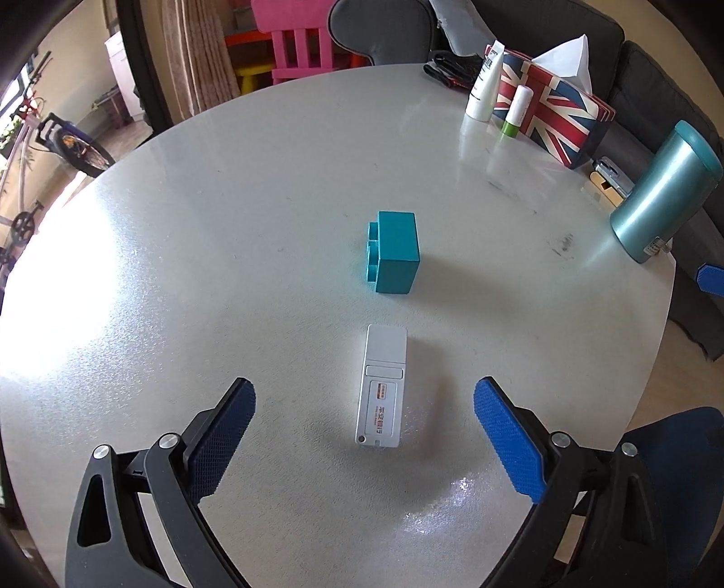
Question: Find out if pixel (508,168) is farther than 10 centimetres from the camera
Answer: yes

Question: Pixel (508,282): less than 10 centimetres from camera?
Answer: no

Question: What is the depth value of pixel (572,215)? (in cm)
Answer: 20 centimetres

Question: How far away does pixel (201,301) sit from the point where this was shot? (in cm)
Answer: 14 centimetres

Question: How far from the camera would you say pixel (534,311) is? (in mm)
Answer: 151 millimetres

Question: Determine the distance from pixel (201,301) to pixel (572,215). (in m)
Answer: 0.31 metres

